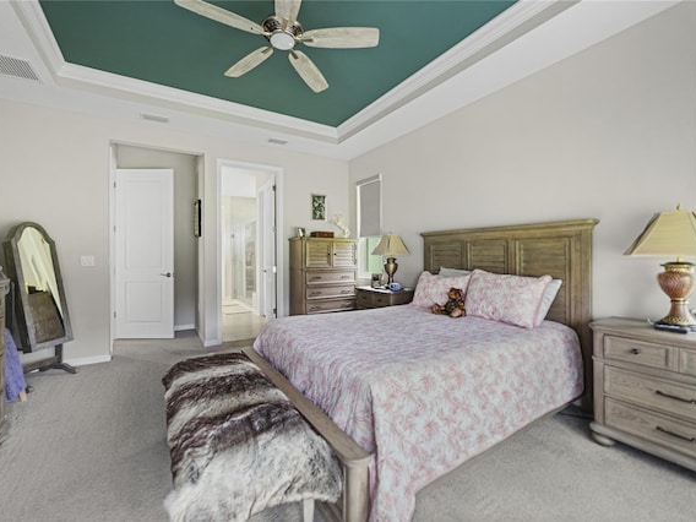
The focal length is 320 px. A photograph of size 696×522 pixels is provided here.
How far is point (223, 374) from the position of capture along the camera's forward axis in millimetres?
1885

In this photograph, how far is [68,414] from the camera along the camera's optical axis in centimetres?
248

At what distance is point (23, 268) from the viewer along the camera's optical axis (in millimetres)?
3104

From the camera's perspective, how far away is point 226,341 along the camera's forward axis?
461cm

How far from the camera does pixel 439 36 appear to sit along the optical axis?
2.70 m

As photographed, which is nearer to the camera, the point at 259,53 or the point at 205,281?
the point at 259,53

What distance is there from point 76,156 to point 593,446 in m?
5.47

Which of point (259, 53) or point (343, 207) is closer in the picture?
point (259, 53)

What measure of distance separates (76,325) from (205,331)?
1.39 m

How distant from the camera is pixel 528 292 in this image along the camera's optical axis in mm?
2460

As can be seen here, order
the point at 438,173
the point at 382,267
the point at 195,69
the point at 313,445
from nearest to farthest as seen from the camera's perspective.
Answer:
the point at 313,445 → the point at 195,69 → the point at 438,173 → the point at 382,267

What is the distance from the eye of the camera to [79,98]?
3.30m

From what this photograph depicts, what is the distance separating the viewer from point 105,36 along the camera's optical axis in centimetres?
268

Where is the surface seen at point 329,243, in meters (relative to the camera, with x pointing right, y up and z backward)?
(-0.28, 0.27, -4.71)

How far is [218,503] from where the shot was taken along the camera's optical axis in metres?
1.16

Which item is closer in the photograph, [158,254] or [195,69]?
[195,69]

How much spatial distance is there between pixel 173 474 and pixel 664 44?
3.75 meters

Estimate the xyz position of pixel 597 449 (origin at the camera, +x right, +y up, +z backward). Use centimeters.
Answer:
(159, -120, -204)

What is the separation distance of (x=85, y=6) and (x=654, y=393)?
463 centimetres

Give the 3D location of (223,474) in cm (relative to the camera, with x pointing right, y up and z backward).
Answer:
(-46, -79, -119)

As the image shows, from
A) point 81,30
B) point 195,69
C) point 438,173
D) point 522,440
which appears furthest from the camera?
point 438,173

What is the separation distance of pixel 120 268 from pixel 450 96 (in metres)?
5.03

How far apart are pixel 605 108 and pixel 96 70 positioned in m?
4.60
